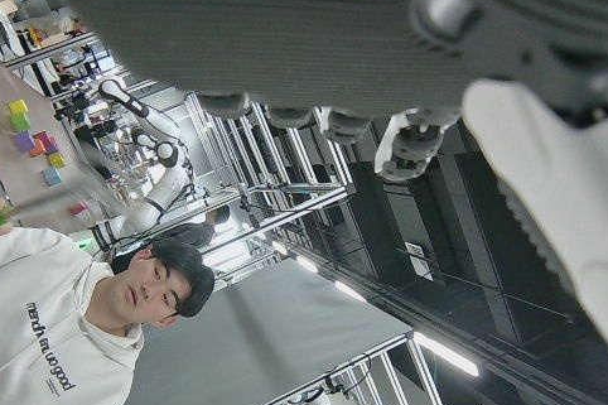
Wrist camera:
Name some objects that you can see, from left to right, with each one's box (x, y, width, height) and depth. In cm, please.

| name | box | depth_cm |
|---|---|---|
| green block | [10, 112, 20, 20] | 255.8 |
| purple block | [14, 131, 21, 22] | 249.0 |

